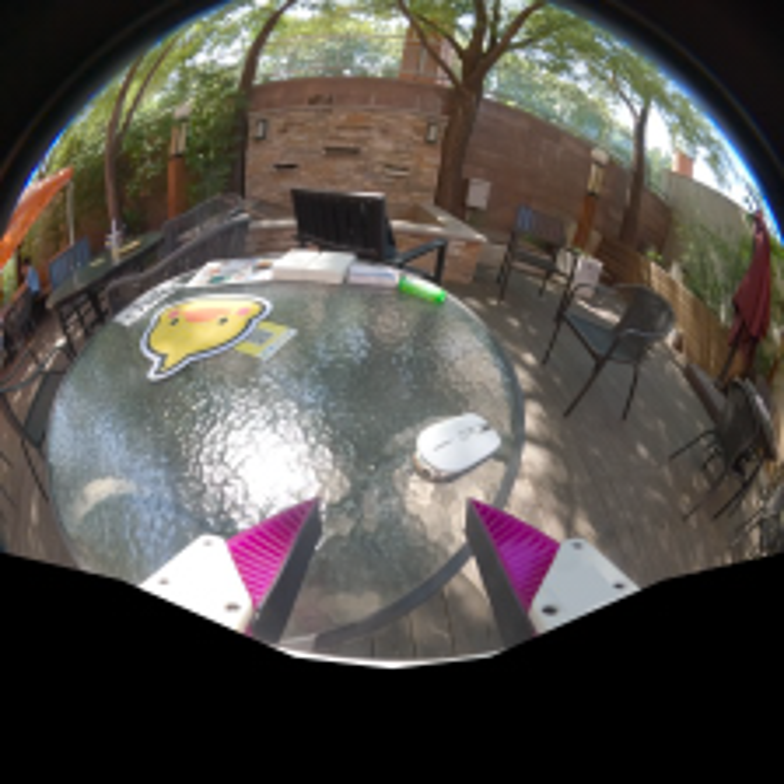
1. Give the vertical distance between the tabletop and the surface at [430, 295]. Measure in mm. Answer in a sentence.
The surface at [430, 295] is 15 mm above the tabletop.
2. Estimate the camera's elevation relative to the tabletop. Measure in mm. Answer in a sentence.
The lens's height over the tabletop is 240 mm.
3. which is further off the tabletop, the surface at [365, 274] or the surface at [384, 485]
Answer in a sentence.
The one that's higher is the surface at [365, 274].
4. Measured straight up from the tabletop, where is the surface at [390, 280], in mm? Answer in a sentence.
The surface at [390, 280] is 19 mm above the tabletop.
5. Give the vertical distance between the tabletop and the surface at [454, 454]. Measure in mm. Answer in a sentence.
Relative to the tabletop, the height of the surface at [454, 454] is 16 mm.
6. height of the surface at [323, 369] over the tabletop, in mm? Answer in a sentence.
The surface at [323, 369] is 0 mm above the tabletop.
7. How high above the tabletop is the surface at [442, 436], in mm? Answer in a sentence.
Relative to the tabletop, the height of the surface at [442, 436] is 18 mm.
